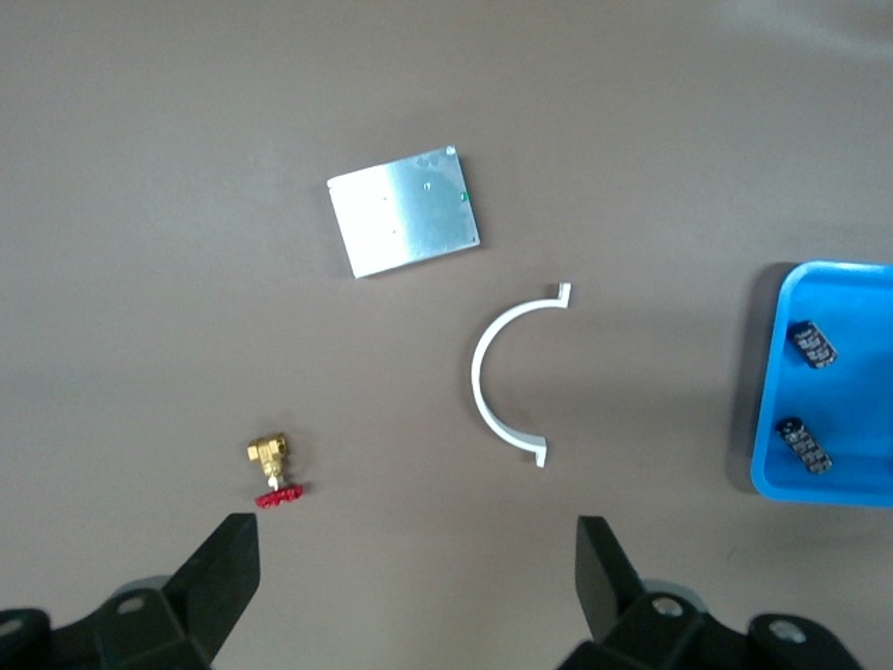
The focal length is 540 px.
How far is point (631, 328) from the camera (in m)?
0.592
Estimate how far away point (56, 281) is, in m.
0.574
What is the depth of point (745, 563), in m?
0.637
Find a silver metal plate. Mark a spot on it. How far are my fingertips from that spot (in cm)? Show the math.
Where the fingertips would meet: pixel (417, 545), depth: about 16.4 cm
Silver metal plate: pixel (401, 210), depth: about 53.4 cm
Forward = object depth - fingertip depth = 53.4 - 16.4 = 37.0 cm
Right of the fingertips: about -3.9 cm
Down from the fingertips: about -19.2 cm
Straight-line distance = sqrt(forward^2 + right^2 + down^2) = sqrt(37.0^2 + (-3.9)^2 + (-19.2)^2) = 41.9 cm
